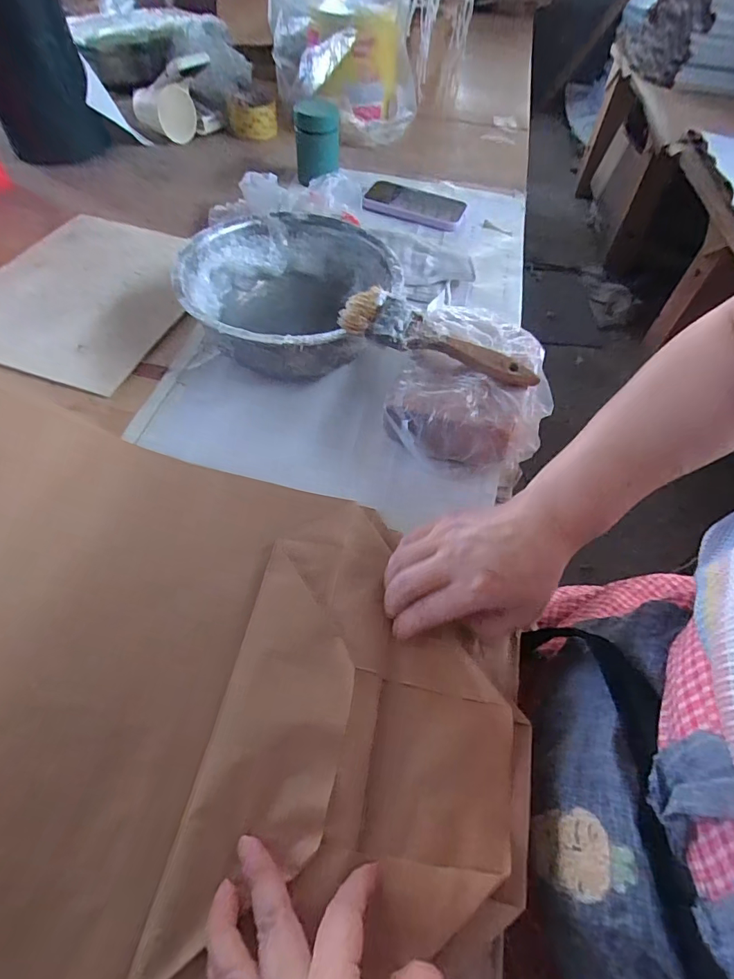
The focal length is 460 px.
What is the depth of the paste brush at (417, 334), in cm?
39.6
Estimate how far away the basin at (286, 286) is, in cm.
48.5
